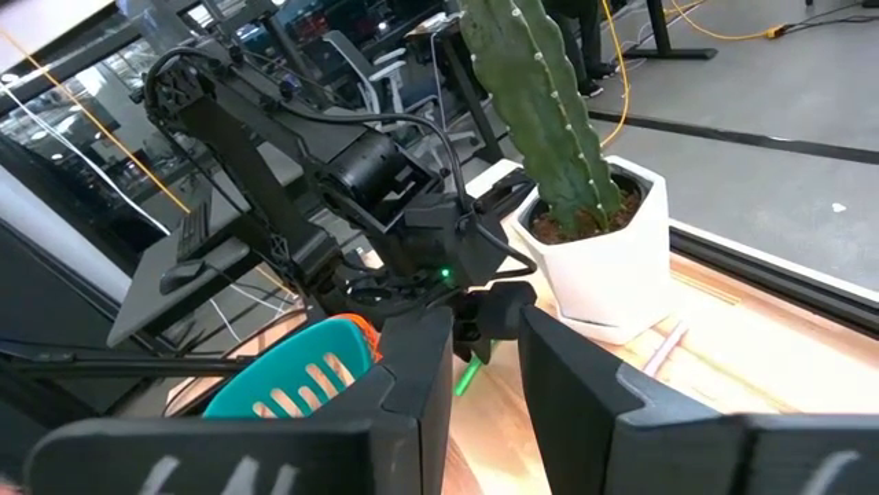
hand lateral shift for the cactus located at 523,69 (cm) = right 4.4
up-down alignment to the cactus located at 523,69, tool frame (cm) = up 6.3
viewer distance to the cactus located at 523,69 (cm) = 32.2
